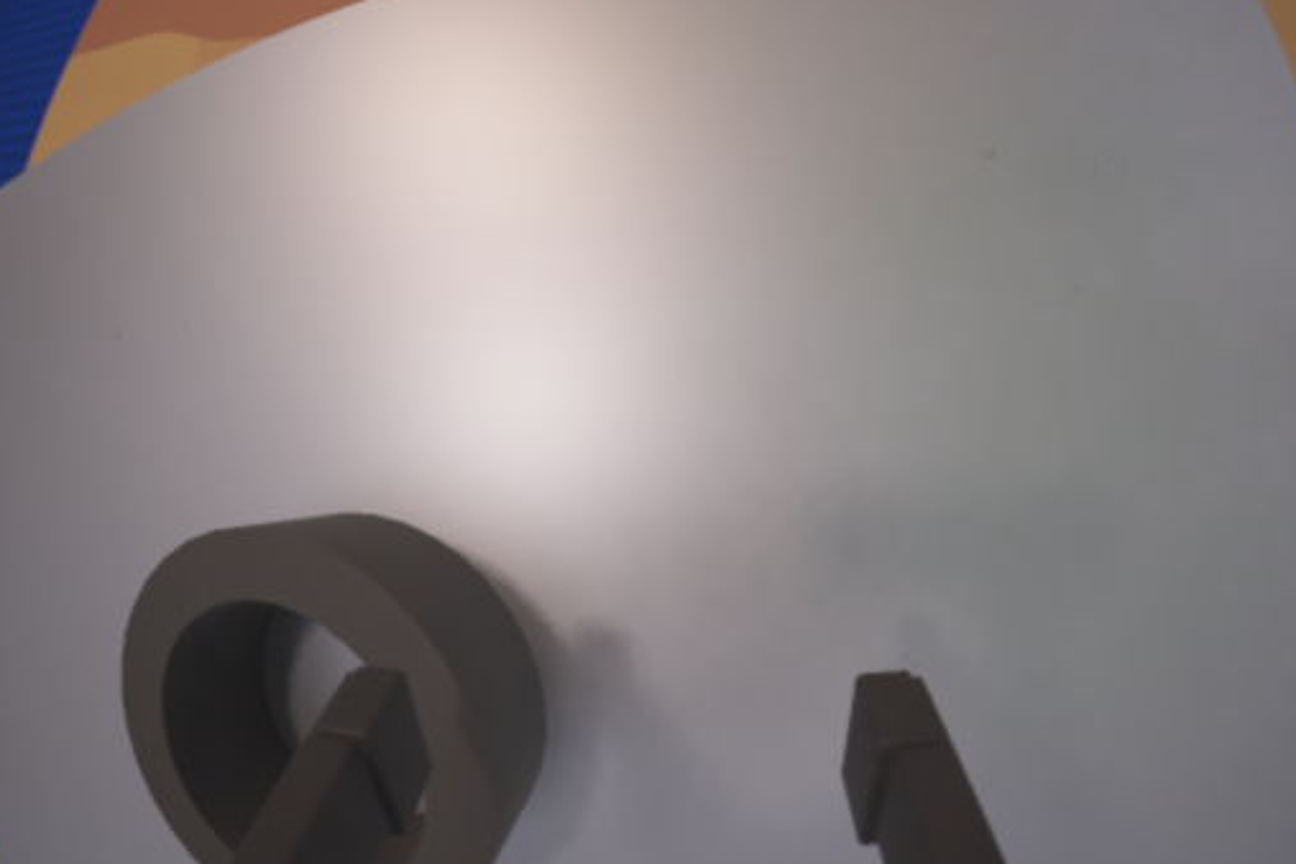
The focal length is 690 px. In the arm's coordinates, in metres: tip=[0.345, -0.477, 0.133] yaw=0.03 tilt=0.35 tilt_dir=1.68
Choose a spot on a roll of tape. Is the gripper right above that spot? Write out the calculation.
Roll of tape: at (387, 619)
Going straight down, the gripper lands at: (660, 624)
Gap right in the image ≈ -0.052 m
Gap up in the image ≈ 0.011 m
Image right, in the arm's axes = (cos(yaw), sin(yaw)) = (cos(0.03), sin(0.03)) = (1.000, 0.030)
Image up, in the arm's axes = (-sin(yaw), cos(yaw)) = (-0.030, 1.000)
Move = gap right × image right + gap up × image up = -0.052 × (1.000, 0.030) + 0.011 × (-0.030, 1.000) = (-0.052, 0.009) m
Goal = tip + move = (0.345, -0.477) + (-0.052, 0.009) = (0.293, -0.468) m
Length of the move = √((-0.052)² + 0.009²) = 0.053 m
Lined up (within 0.02 m)? 0.053 ≥ 0.02, so no
